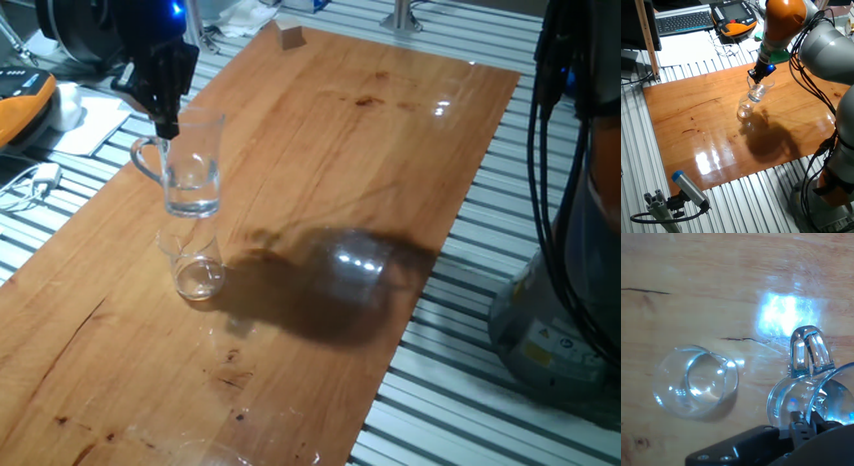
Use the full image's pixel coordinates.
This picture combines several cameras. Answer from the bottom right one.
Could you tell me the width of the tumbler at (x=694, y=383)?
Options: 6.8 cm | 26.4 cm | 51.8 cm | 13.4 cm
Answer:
13.4 cm
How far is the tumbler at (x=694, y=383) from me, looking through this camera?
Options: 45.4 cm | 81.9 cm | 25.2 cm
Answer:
45.4 cm
